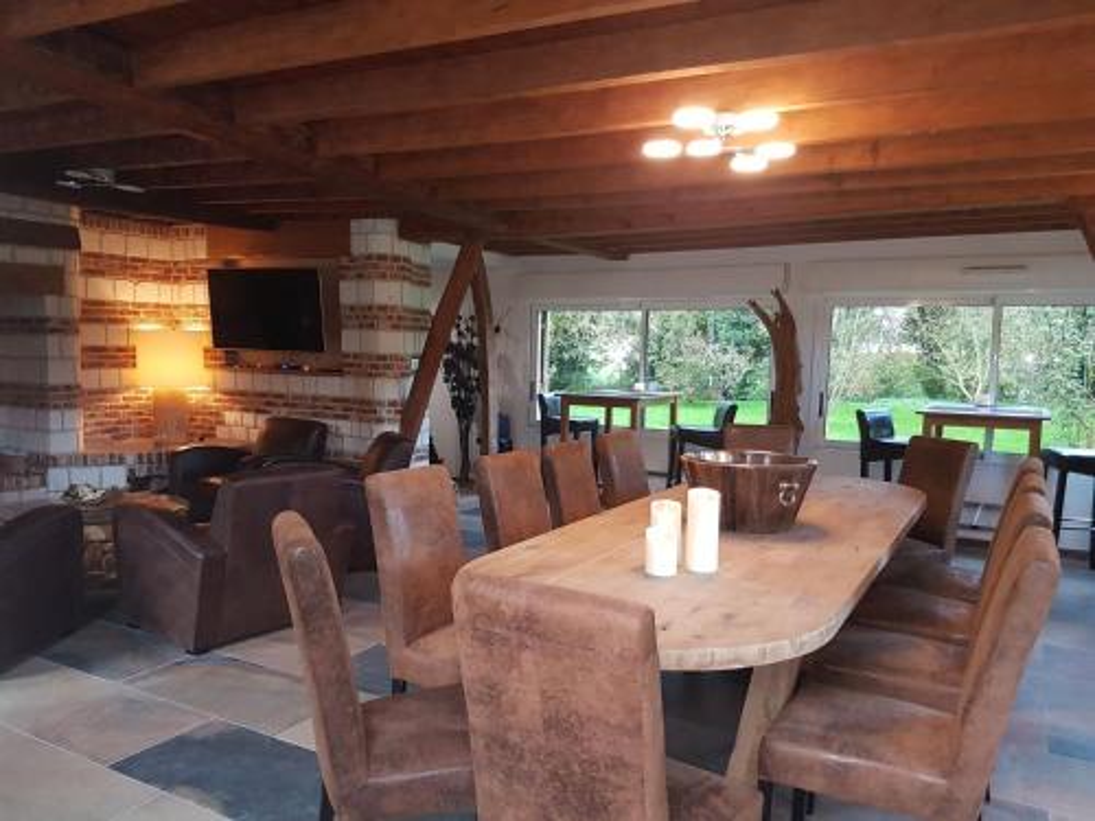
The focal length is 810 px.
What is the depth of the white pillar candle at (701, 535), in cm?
217.4
